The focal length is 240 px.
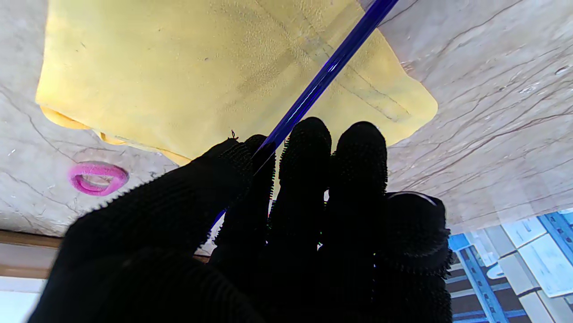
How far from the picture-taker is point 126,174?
0.579ft

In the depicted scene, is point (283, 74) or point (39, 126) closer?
point (283, 74)

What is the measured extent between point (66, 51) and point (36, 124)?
2.45 inches

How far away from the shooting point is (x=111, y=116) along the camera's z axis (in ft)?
0.420

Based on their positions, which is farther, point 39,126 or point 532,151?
point 532,151

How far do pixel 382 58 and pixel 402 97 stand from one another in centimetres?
2.9

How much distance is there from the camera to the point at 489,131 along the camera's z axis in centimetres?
15.4

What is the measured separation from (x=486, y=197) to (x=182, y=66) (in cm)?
28.9

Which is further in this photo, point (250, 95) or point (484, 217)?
point (484, 217)

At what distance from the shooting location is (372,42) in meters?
0.102

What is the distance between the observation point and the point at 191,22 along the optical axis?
0.304ft

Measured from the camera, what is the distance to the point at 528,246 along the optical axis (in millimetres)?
290

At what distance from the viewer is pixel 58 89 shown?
0.110m

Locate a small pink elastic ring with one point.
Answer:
(97,178)

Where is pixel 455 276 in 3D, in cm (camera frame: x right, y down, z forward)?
(23.4, 14.2, 32.3)

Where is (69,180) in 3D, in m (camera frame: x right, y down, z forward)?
(-0.146, 0.007, 0.168)

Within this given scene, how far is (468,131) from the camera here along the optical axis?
0.506 ft

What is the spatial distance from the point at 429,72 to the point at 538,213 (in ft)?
0.992
